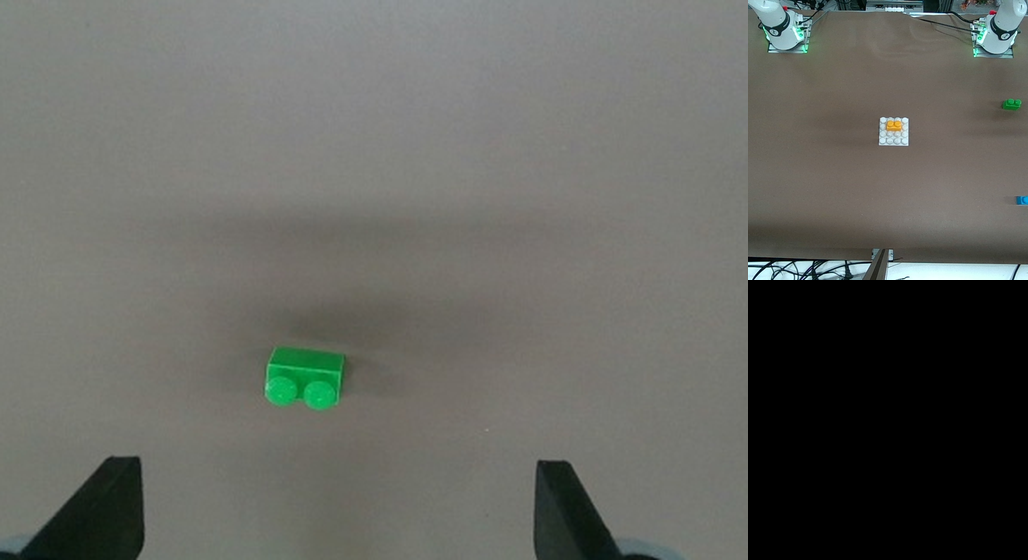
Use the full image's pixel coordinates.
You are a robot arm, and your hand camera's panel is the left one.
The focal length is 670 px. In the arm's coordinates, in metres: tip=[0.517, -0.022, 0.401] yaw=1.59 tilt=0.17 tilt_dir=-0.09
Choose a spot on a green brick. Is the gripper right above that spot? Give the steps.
Green brick: at (305, 376)
Where the gripper would land: (379, 174)
Offset right in the image ≈ -0.065 m
Offset up in the image ≈ -0.164 m
Image right, in the arm's axes = (cos(yaw), sin(yaw)) = (cos(1.59), sin(1.59)) = (-0.019, 1.000)
Image up, in the arm's axes = (-sin(yaw), cos(yaw)) = (-1.000, -0.019)
Move = offset right × image right + offset up × image up = -0.065 × (-0.019, 1.000) + (-0.164) × (-1.000, -0.019) = (0.165, -0.062) m
Target = tip + move = (0.517, -0.022) + (0.165, -0.062) = (0.682, -0.084) m
Distance to move = √(0.165² + (-0.062)²) = 0.176 m
Lined up (within 0.02 m)? 0.176 ≥ 0.02, so no
